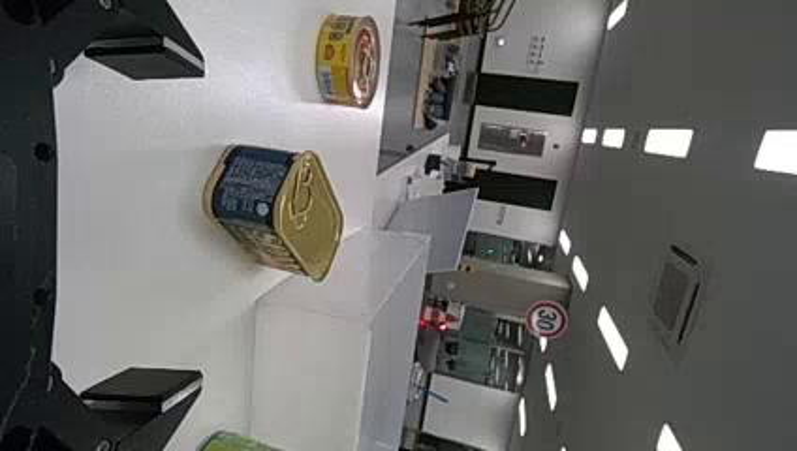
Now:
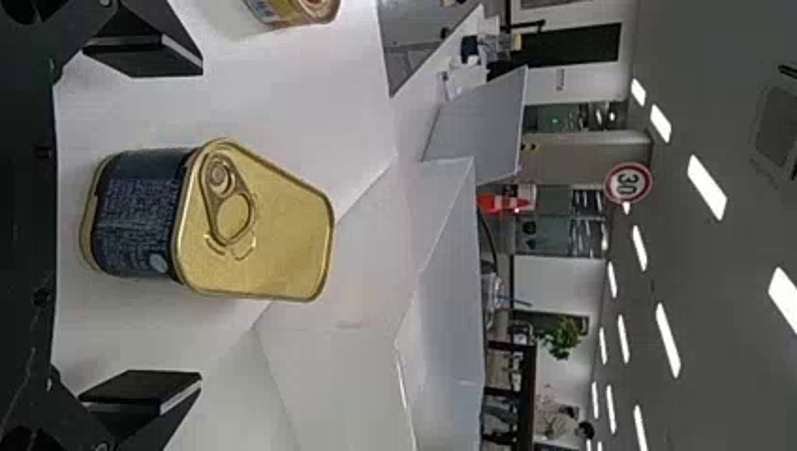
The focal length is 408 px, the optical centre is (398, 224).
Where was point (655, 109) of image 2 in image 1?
[576, 260]
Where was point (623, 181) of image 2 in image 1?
[542, 316]
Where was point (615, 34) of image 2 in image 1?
[551, 189]
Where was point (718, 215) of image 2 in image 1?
[620, 365]
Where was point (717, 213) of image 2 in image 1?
[619, 363]
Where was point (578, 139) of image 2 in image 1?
[508, 271]
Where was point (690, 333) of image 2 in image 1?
out of view
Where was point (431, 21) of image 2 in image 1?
[401, 137]
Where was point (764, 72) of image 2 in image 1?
[661, 248]
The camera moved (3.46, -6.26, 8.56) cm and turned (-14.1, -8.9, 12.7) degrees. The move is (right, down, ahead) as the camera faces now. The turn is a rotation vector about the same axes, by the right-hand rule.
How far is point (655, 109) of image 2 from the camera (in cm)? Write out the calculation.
In image 1: (576, 260)
Lens distortion: small
Without the rotation = (576, 260) rotated by (14.1, 8.9, -12.7) degrees = (655, 106)
Disparity in y = 106 - 109 = -3 px, too small to triangulate
Depth by eye ≈ 712.0 cm
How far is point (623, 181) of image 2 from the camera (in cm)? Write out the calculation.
In image 1: (542, 316)
Lens distortion: small
Without the rotation = (542, 316) rotated by (14.1, 8.9, -12.7) degrees = (622, 175)
Disparity in y = 175 - 181 = -6 px, too small to triangulate
Depth by eye ≈ 443.9 cm
